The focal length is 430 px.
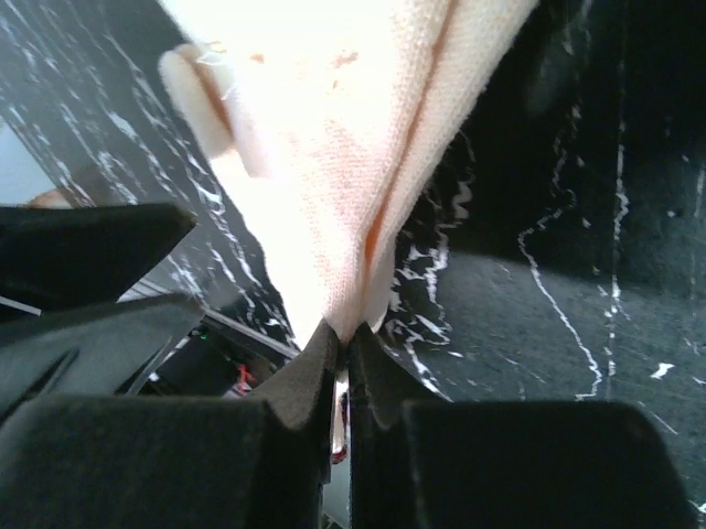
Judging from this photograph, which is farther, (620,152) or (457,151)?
(457,151)

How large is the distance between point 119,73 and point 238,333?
22.5cm

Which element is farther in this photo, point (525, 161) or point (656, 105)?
point (525, 161)

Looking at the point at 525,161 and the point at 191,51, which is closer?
the point at 525,161

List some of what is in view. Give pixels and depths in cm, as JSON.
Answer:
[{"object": "glove", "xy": [342, 165], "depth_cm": 12.1}]

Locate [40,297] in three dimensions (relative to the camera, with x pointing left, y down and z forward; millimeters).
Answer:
(122, 11, 166)

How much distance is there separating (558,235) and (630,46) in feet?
0.16

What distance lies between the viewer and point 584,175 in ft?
0.34

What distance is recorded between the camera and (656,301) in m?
0.11

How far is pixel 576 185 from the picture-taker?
0.11 metres

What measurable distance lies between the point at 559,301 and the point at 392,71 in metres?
0.08

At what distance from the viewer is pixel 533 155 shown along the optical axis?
10.8 centimetres

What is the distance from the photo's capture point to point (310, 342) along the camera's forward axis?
0.375ft

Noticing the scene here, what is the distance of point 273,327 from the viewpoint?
32.0 centimetres

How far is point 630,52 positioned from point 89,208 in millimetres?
166

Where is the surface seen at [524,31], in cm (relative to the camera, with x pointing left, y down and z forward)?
(-3.7, -5.1, 9.2)

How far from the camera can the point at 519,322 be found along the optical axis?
5.86 inches

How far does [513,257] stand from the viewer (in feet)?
0.43
